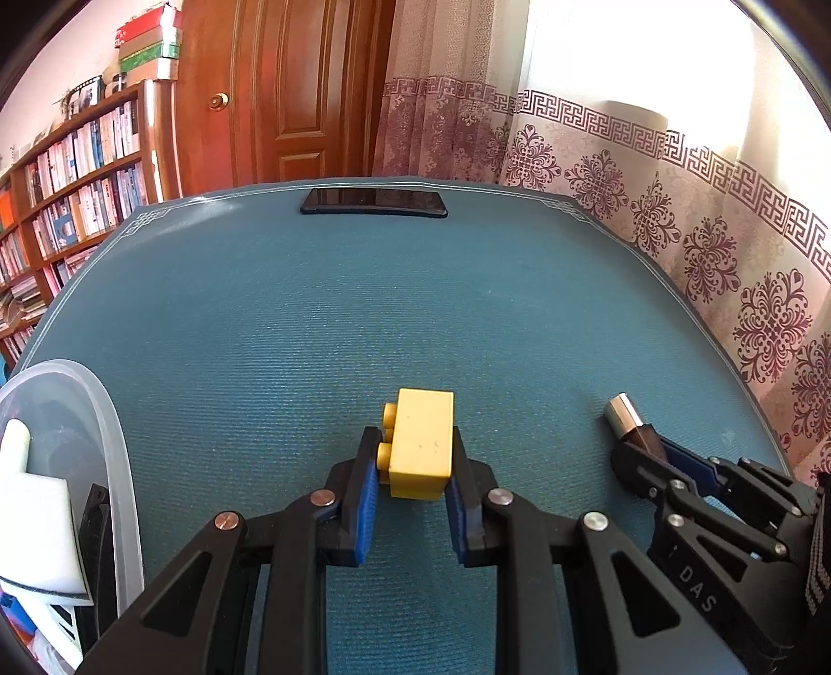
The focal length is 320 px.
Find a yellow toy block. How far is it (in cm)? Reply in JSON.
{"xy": [414, 460], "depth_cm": 9.3}
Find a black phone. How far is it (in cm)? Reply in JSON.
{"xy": [324, 200], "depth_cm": 32.1}
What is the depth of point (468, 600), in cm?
9.2
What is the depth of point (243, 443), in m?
0.129
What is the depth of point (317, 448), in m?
0.133
